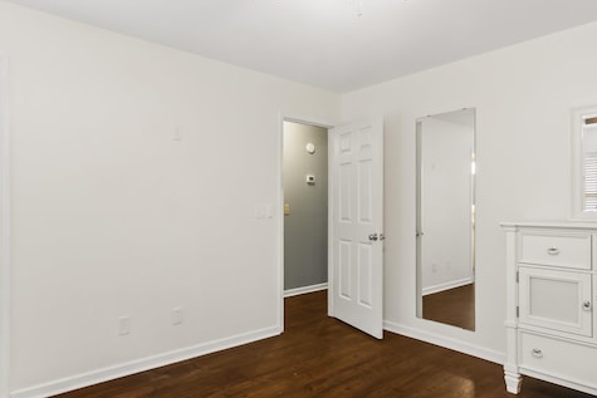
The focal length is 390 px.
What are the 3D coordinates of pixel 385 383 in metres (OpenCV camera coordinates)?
(0.58, 1.27, 2.64)

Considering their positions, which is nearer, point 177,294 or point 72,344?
point 72,344

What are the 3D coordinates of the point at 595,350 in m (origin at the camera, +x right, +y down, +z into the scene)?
(1.69, 0.88, 2.35)

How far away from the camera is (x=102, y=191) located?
2548mm

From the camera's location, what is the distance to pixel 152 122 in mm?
2819

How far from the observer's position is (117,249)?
2.61 metres

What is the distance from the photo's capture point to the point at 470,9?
2529 mm

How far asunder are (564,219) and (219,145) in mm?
2563

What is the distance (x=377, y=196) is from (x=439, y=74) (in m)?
1.15

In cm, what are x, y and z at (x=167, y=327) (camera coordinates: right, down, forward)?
(-101, 99, 285)

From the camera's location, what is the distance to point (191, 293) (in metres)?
3.00

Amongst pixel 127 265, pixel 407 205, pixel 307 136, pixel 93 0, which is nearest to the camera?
pixel 93 0

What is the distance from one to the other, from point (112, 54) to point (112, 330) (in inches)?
75.7

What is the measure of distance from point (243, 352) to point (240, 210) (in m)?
1.20

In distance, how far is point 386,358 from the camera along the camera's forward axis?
3.10 meters

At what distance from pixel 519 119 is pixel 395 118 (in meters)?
1.06

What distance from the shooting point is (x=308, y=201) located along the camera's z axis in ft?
17.6

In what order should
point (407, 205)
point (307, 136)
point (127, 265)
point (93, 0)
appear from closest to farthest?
1. point (93, 0)
2. point (127, 265)
3. point (407, 205)
4. point (307, 136)

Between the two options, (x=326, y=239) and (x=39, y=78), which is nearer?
(x=39, y=78)

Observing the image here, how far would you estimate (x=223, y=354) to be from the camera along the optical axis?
305 cm

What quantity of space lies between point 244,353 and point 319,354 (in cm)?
62

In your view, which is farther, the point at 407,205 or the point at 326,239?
the point at 326,239

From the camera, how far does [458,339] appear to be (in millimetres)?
3320
